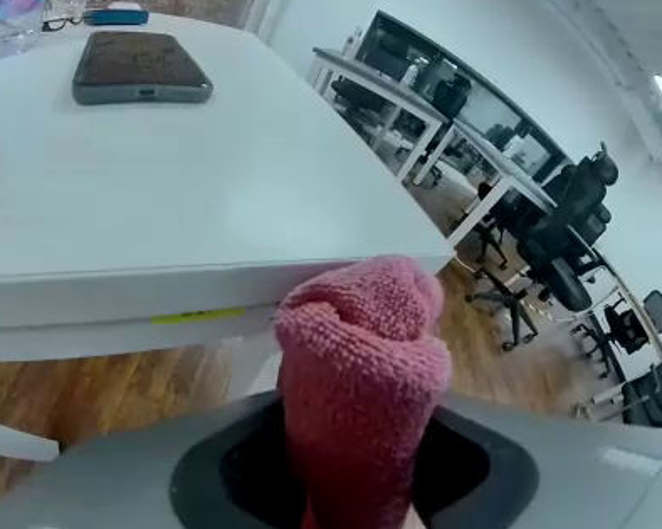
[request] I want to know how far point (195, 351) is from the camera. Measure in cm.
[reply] 70 cm
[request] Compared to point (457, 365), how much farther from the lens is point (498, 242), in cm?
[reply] 97 cm
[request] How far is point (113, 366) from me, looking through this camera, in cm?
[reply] 56 cm
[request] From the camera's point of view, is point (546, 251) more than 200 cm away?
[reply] No
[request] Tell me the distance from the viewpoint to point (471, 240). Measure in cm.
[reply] 209 cm
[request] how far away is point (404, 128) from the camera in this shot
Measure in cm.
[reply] 298 cm
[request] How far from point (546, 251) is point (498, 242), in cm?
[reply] 100 cm
